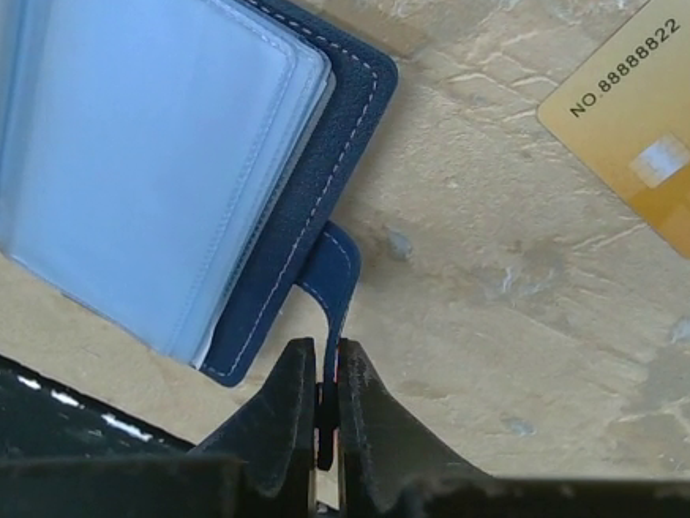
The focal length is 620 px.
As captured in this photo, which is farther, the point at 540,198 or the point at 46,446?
the point at 46,446

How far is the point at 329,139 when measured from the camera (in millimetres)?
135

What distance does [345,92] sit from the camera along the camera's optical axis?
13.0 cm

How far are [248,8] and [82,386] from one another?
146 mm

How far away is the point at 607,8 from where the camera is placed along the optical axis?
122mm

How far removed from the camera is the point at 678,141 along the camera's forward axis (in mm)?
132

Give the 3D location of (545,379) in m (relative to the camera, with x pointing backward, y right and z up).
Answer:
(-0.172, 0.055, -0.033)

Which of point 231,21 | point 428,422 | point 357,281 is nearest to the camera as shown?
point 231,21

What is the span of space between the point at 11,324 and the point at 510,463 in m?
0.166

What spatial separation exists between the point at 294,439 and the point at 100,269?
0.101 metres

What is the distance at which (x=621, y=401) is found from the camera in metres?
0.171

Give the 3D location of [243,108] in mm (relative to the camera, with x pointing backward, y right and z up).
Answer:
(-132, -21, 32)

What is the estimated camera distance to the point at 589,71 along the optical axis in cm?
12.8

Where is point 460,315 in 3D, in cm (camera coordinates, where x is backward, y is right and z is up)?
(-16.5, 3.1, -1.5)

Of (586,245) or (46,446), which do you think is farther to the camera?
(46,446)

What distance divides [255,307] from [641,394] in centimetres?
10.7

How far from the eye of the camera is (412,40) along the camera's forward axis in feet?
0.433

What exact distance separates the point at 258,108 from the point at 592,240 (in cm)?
8.3

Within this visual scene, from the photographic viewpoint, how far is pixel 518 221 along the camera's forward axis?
149 mm

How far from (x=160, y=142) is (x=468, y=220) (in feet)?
0.243

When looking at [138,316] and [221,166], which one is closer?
[221,166]

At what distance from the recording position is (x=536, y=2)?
4.88 inches

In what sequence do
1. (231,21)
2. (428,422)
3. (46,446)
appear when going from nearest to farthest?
(231,21), (428,422), (46,446)
